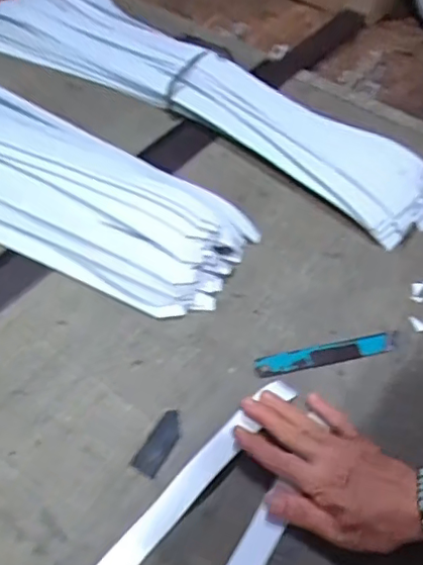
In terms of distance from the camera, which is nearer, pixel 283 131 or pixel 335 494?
pixel 335 494

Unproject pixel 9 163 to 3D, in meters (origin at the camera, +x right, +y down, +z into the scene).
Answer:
(-0.241, -0.141, 0.704)

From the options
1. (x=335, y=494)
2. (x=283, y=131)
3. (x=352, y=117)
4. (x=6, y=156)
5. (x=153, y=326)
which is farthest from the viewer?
(x=352, y=117)

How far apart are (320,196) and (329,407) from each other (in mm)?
302

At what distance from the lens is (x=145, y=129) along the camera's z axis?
34.88 inches

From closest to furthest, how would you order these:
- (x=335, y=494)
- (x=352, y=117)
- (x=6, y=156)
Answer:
(x=335, y=494) → (x=6, y=156) → (x=352, y=117)

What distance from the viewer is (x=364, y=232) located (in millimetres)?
718

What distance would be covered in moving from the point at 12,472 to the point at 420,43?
3.138 ft

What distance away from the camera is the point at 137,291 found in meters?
0.632

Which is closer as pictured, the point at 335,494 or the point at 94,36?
the point at 335,494

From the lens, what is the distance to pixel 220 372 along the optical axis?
59.5 cm

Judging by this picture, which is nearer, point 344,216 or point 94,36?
point 344,216

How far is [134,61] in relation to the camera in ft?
2.954

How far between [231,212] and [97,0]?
545 millimetres

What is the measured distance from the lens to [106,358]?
1.964 feet

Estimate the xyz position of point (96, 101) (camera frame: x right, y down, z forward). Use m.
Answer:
(-0.175, -0.275, 0.903)

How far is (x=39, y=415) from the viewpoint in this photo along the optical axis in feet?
1.812

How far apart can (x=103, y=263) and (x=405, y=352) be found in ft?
1.116

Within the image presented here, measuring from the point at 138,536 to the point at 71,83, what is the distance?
68.5 cm

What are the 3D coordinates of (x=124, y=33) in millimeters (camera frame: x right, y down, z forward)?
(-135, -387, 929)

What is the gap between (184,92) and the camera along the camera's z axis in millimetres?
855

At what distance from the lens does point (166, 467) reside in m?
0.527

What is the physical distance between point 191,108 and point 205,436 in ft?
1.613
